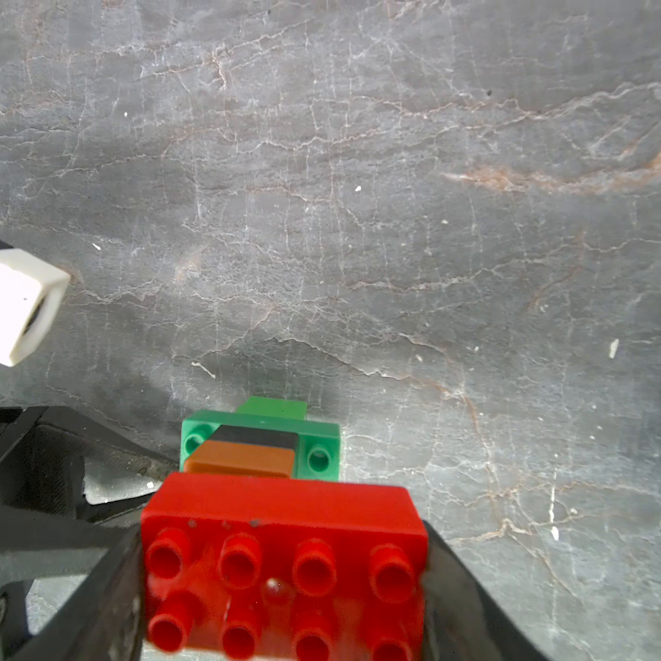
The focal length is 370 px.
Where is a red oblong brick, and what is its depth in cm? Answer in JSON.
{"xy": [283, 509], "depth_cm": 8.5}
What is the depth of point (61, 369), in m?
0.22
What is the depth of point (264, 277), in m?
0.20
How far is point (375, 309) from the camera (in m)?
0.20
